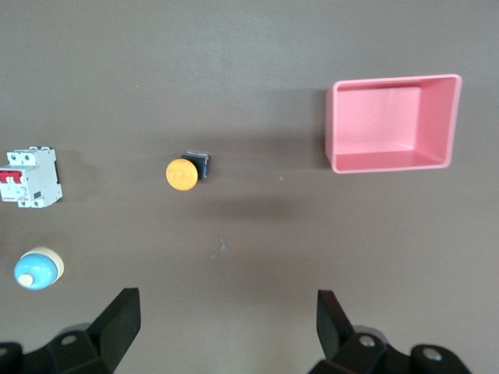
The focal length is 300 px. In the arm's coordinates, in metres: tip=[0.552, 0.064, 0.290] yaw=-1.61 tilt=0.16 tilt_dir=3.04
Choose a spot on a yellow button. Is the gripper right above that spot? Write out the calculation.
Yellow button: at (181, 171)
Where the gripper would land: (243, 175)
Gap right in the picture ~ -0.072 m
Gap up in the picture ~ 0.025 m
Picture right, in the arm's axes = (cos(yaw), sin(yaw)) = (cos(-1.61), sin(-1.61)) = (-0.039, -0.999)
Picture up, in the arm's axes = (-sin(yaw), cos(yaw)) = (0.999, -0.039)
Move = gap right * picture right + gap up * picture up = -0.072 * (-0.039, -0.999) + 0.025 * (0.999, -0.039) = (0.028, 0.071) m
Target = tip + move = (0.552, 0.064) + (0.028, 0.071) = (0.580, 0.135) m
Length of the move = sqrt(0.028**2 + 0.071**2) = 0.076 m
Lined up (within 0.02 m)? 0.076 >= 0.02, so no
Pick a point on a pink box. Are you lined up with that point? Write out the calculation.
Pink box: at (388, 124)
Where the gripper would land: (243, 175)
Gap right in the picture ~ 0.204 m
Gap up in the picture ~ 0.071 m
Picture right, in the arm's axes = (cos(yaw), sin(yaw)) = (cos(-1.61), sin(-1.61)) = (-0.039, -0.999)
Picture up, in the arm's axes = (-sin(yaw), cos(yaw)) = (0.999, -0.039)
Move = gap right * picture right + gap up * picture up = 0.204 * (-0.039, -0.999) + 0.071 * (0.999, -0.039) = (0.063, -0.207) m
Target = tip + move = (0.552, 0.064) + (0.063, -0.207) = (0.615, -0.143) m
Length of the move = sqrt(0.063**2 + (-0.207)**2) = 0.216 m
Lined up (within 0.02 m)? 0.216 >= 0.02, so no
